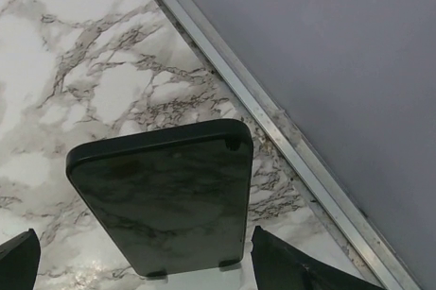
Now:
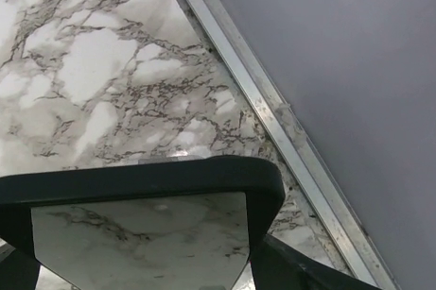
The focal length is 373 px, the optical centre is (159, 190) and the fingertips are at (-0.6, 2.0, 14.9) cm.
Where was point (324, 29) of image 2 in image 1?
[298, 45]
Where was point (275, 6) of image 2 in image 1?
[260, 32]
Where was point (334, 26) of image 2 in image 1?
[304, 43]
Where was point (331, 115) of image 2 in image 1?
[317, 114]
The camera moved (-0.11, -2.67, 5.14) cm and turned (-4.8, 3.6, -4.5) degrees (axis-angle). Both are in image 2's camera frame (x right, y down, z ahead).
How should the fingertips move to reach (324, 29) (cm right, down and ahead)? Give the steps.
Match in image 1: (298, 45)
Lens distortion: small
With the camera's turn undone = (298, 45) rotated by (4.8, -3.6, 4.5) degrees = (288, 22)
Disparity in x = 288 - 324 = -36 px
Pixels from centre = 288 - 159 = 129 px
Depth = (focal length · move right - pixels from centre · move ahead) / disparity = (373 · (-0.11) - 129 · 5.14) / (-36) = (-41.03 - 663.06) / (-36) = -704.09 / (-36) = 19.6 cm
Right of the camera ≈ 8.8 cm
Down from the camera ≈ -8.6 cm
Offset = (right, down, depth) - fingertips = (8.8, -8.6, 19.6) - (-0.6, 2.0, 14.9) = (9.4, -10.6, 4.7) cm
Between the fingers? no
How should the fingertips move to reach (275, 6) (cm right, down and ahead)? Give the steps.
Match in image 1: (260, 32)
Lens distortion: small
With the camera's turn undone = (260, 32) rotated by (4.8, -3.6, 4.5) degrees = (252, 5)
Disparity in x = 252 - 275 = -23 px
Pixels from centre = 252 - 159 = 93 px
Depth = (focal length · move right - pixels from centre · move ahead) / disparity = (373 · (-0.11) - 93 · 5.14) / (-23) = (-41.03 - 478.02) / (-23) = -519.05 / (-23) = 22.6 cm
Right of the camera ≈ 7.1 cm
Down from the camera ≈ -11.4 cm
Offset = (right, down, depth) - fingertips = (7.1, -11.4, 22.6) - (-0.6, 2.0, 14.9) = (7.7, -13.4, 7.7) cm
Between the fingers? no
